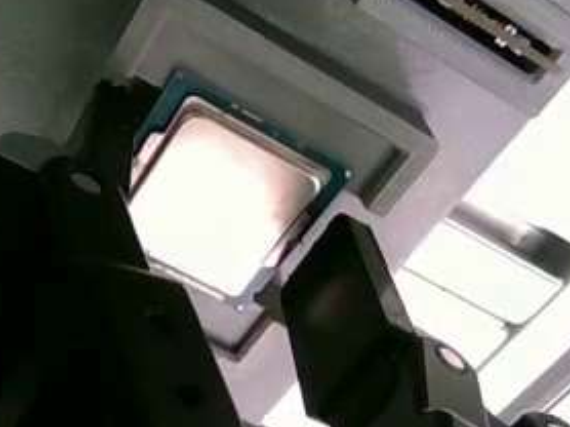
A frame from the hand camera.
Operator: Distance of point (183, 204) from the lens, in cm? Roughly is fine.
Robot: I'd estimate 15 cm.
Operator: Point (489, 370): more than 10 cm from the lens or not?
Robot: Yep
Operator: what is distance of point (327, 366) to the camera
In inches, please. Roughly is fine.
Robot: I'd say 5 in.
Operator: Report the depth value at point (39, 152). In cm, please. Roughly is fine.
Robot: I'd estimate 13 cm.
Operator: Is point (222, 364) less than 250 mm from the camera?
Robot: Yep
